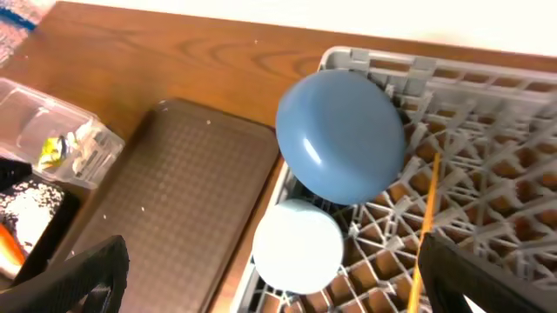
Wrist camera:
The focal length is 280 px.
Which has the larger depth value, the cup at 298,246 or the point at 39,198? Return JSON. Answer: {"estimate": "point at 39,198"}
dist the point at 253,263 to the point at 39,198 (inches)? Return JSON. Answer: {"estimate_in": 20}
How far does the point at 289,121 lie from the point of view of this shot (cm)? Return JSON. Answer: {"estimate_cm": 35}
